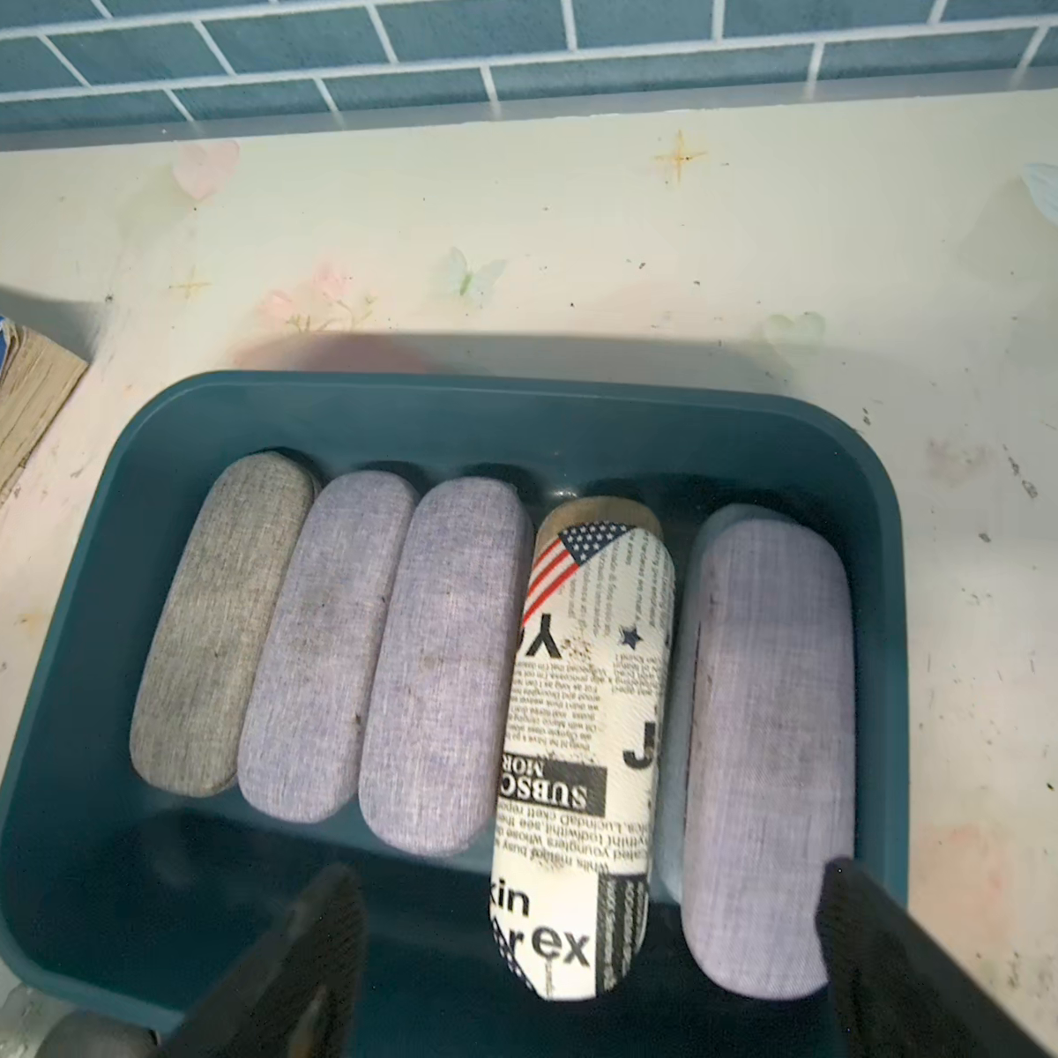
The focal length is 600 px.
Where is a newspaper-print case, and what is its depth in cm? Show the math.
Position in the image: (584, 733)
Edge pixels: (504, 742), (659, 756)
Size in pixels = √((659 − 504)² + (756 − 742)²) = 156 px
True size ≈ 5.9 cm
Depth = focal length × true size ÷ size in pixels = 600 × 5.9 ÷ 156 = 22.7 cm
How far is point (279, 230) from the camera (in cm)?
41.5
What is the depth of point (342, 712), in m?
0.269
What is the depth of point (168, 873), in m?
0.288
